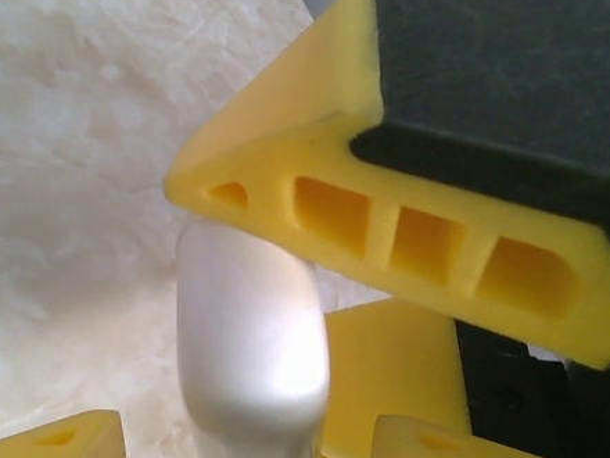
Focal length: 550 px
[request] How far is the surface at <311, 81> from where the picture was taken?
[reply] around 6.6 centimetres
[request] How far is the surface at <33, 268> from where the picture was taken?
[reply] around 22.4 centimetres
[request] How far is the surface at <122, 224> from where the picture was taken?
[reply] around 27.6 centimetres
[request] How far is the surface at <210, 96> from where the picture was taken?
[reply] around 39.5 centimetres
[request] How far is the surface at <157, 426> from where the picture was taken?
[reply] around 23.7 centimetres
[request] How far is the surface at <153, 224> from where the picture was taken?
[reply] around 29.3 centimetres
